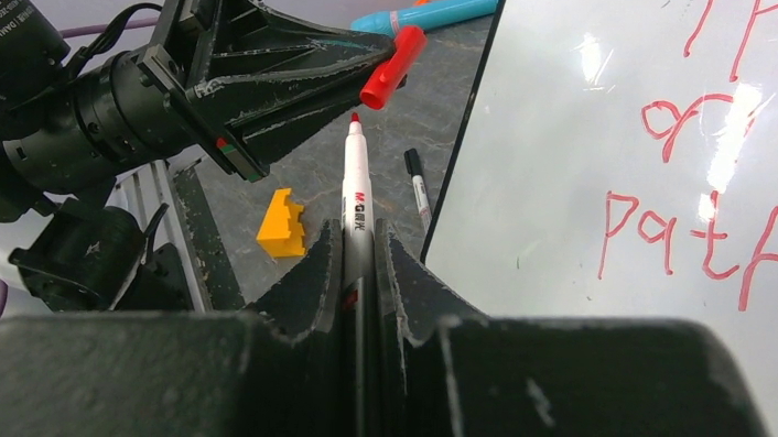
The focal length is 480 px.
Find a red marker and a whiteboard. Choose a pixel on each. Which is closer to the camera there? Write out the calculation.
Red marker: at (384, 82), depth ≈ 18.7 cm
Whiteboard: at (639, 199), depth ≈ 24.2 cm
Compare the depths: 18.7 < 24.2
Answer: red marker
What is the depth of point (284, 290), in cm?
9.1
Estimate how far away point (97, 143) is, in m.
0.24
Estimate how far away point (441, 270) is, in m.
0.35
